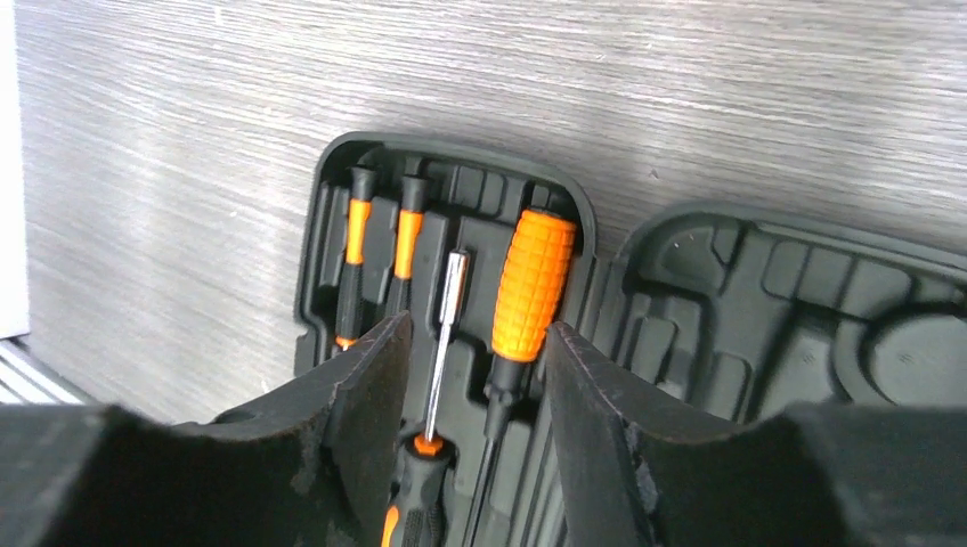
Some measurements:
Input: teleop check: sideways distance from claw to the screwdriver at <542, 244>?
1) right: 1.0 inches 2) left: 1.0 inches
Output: 1
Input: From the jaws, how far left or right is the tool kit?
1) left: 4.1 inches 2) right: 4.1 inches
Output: 2
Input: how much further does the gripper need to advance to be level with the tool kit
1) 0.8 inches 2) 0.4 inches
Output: 1
